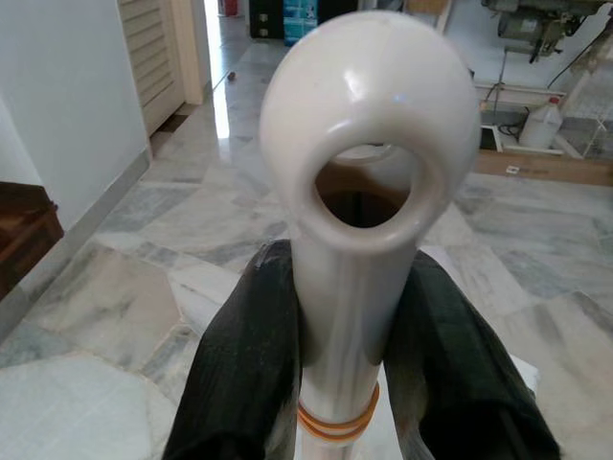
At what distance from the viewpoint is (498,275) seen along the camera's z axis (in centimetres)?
122.3

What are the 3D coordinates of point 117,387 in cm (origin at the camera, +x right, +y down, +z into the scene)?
(-43.2, 35.5, 87.0)

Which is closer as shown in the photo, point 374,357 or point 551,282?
point 374,357

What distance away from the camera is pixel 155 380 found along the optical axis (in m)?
0.886

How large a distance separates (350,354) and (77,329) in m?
1.105

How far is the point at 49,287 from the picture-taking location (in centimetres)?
107.8

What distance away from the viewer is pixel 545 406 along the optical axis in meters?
0.883

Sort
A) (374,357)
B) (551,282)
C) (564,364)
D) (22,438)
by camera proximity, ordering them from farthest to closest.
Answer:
(551,282) → (564,364) → (22,438) → (374,357)

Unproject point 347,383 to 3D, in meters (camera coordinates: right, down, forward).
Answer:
(0.009, 0.036, 0.090)

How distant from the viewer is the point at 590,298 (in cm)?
117.1

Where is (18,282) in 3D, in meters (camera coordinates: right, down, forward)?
(-0.732, 0.135, 0.978)

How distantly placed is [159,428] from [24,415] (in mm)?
287

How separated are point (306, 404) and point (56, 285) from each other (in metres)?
1.226

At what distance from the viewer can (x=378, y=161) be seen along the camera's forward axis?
0.215ft

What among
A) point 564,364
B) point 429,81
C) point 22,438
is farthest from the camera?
point 564,364

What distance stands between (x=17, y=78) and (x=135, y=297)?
602 mm

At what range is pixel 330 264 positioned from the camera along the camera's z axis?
0.063 meters

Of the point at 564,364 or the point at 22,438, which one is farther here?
the point at 564,364

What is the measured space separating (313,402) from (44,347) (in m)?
1.082

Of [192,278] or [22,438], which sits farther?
[192,278]

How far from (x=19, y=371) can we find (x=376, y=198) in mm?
1113

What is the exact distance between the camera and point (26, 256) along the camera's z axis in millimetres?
993

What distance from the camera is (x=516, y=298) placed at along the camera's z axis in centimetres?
115.1
